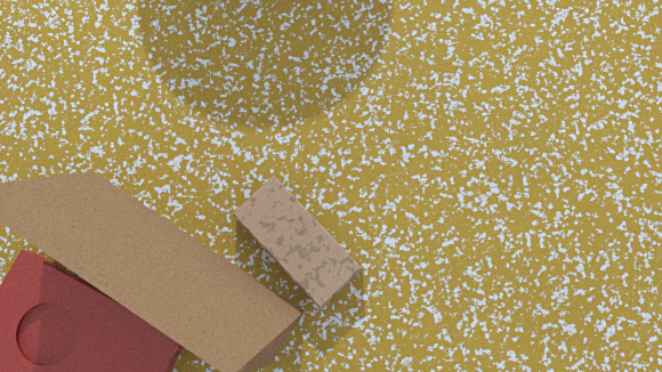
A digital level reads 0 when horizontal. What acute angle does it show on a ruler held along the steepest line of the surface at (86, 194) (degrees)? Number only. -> 76
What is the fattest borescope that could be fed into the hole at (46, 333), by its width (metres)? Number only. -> 0.025
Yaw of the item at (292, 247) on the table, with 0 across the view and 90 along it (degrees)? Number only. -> 47
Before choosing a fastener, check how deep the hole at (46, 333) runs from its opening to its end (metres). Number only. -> 0.004
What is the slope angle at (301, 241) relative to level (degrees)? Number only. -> 0
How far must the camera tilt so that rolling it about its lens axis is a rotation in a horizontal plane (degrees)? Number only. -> 8
